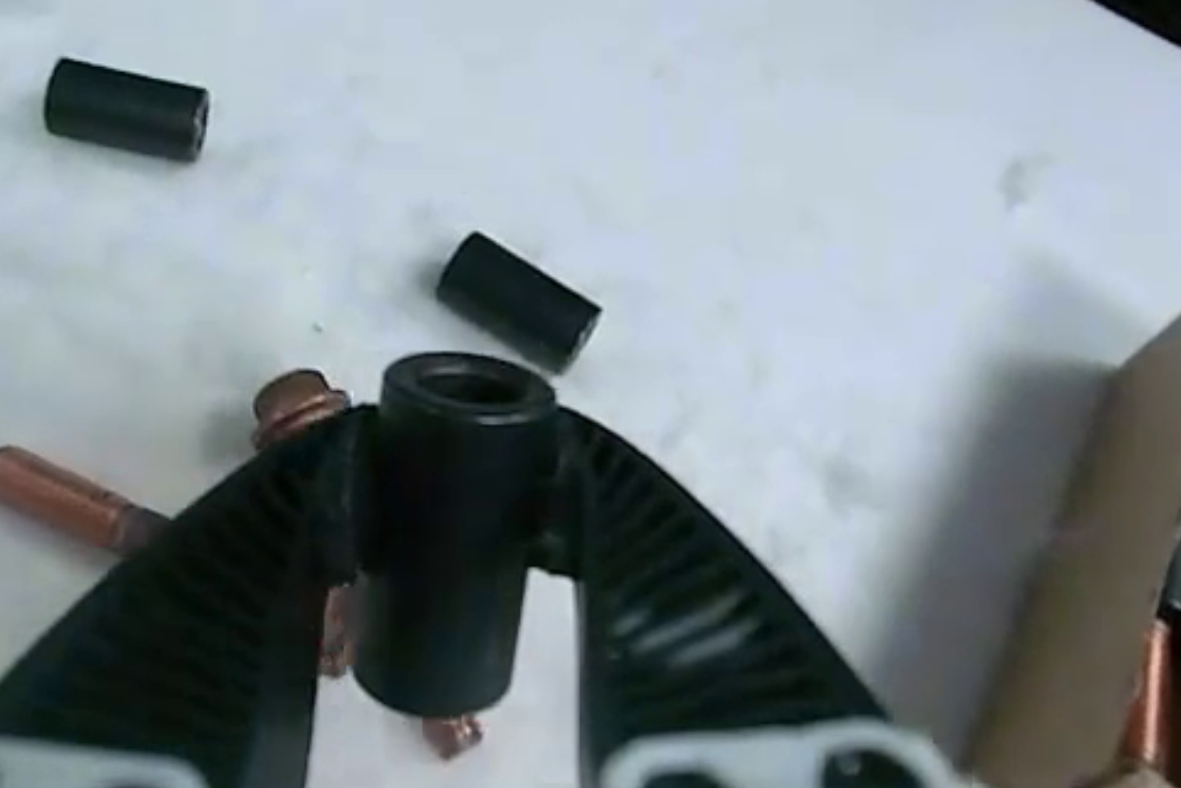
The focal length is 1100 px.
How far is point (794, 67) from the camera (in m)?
0.339
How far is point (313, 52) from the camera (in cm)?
29.5
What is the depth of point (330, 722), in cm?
18.8
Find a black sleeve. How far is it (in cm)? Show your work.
Position in the image: (457, 543)
Edges: (403, 713), (487, 357)
Size in the image = √((487 − 403)² + (713 − 357)²) = 366 px
True size ≈ 4.1 cm
Distance from the camera = focal length × true size ÷ size in the image = 1100 × 4.1 ÷ 366 = 12.3 cm
